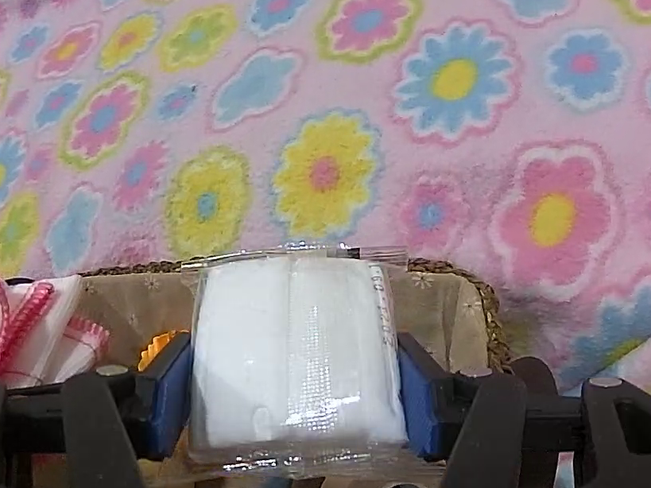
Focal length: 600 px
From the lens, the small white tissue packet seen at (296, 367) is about 123 mm away.
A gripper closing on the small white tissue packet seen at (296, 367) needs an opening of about 45 mm.
